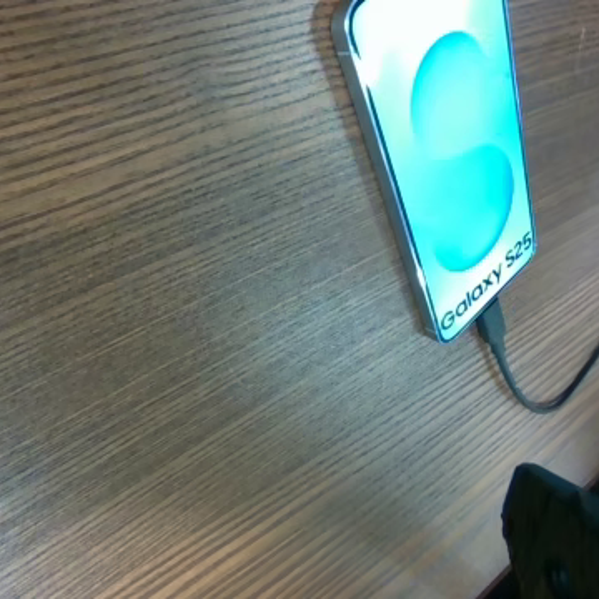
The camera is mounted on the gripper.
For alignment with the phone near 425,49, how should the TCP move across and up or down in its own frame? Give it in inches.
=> 2.2 inches right, 2.7 inches up
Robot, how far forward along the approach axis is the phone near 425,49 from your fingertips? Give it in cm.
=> 11.6 centimeters
